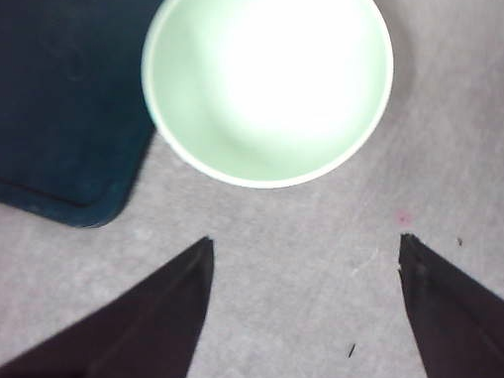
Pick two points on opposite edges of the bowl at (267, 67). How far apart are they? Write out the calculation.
Actual span ≈ 13.9 cm
Edge pixels: (142, 67), (392, 67)
Span in the image = 392 - 142 = 250 px
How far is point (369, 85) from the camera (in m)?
0.26
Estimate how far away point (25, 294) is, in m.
0.28
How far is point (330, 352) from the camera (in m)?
0.27
